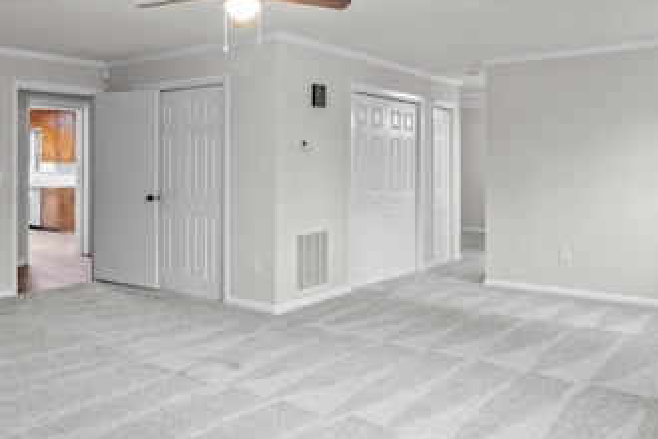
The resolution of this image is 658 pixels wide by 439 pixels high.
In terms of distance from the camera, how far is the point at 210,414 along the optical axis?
3.03 meters

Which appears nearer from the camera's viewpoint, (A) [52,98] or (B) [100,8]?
(B) [100,8]

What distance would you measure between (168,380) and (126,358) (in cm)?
52

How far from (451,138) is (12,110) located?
17.1 feet

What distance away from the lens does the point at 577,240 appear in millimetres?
6209

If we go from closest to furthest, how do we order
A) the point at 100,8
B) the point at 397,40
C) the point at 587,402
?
1. the point at 587,402
2. the point at 100,8
3. the point at 397,40

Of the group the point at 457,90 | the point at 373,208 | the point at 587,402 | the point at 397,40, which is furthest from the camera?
the point at 457,90

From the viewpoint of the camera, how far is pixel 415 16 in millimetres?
4679

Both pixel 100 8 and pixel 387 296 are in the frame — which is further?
pixel 387 296

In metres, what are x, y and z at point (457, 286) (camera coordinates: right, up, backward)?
(1.26, -0.68, -6.59)

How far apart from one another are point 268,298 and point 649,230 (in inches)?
132

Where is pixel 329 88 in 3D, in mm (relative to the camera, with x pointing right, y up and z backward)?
(-17, 1208, -5829)

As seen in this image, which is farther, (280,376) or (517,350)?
(517,350)

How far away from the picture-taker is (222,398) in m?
3.25

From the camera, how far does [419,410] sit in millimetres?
3231

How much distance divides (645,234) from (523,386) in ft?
9.51

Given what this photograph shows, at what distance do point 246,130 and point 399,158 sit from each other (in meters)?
2.27

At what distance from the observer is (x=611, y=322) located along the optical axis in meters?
5.28

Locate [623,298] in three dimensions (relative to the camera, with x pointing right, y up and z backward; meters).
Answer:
(2.56, -0.70, -6.01)

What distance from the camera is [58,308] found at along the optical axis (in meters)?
5.13

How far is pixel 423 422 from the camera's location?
308 cm

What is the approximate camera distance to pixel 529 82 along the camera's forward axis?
6363 millimetres

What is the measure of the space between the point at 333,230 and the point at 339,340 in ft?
5.49
